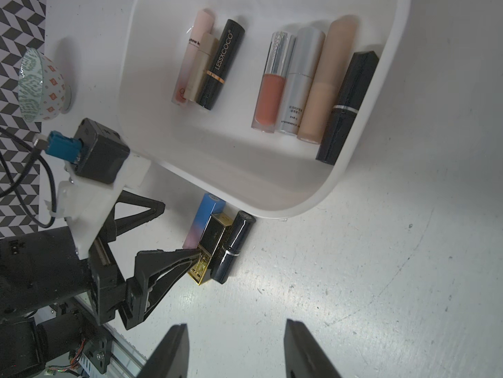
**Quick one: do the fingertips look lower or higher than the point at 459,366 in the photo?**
higher

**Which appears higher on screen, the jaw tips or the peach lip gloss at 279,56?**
the peach lip gloss at 279,56

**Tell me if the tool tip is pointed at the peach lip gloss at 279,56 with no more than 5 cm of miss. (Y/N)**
N

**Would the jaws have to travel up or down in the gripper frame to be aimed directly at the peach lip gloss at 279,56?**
up

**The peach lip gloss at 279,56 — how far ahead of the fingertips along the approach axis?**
170 mm

